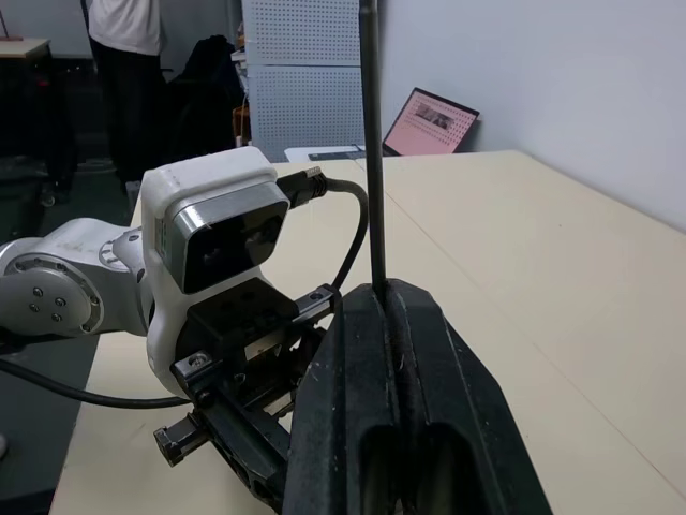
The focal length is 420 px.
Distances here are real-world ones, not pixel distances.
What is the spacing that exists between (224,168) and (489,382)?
0.11m

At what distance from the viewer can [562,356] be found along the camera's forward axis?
364mm

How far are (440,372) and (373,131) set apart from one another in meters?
0.05

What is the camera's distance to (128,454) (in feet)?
0.89

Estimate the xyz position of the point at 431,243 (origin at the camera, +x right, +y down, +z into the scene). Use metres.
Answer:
(0.115, -0.017, 0.520)

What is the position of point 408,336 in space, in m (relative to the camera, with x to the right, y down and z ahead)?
(0.012, 0.013, 0.071)

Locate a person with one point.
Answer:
[123, 42]

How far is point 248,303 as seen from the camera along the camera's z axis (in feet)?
0.54

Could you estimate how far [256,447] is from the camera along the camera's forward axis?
0.13m

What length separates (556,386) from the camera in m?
0.34

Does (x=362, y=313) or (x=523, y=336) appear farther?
(x=523, y=336)

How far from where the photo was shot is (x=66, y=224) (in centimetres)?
23.9

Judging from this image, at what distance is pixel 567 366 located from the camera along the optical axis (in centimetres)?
35.4

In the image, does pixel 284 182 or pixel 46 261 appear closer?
pixel 284 182

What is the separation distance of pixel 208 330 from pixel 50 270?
11.9 centimetres

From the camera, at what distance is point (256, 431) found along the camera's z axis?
5.20 inches

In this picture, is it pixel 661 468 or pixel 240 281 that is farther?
pixel 661 468
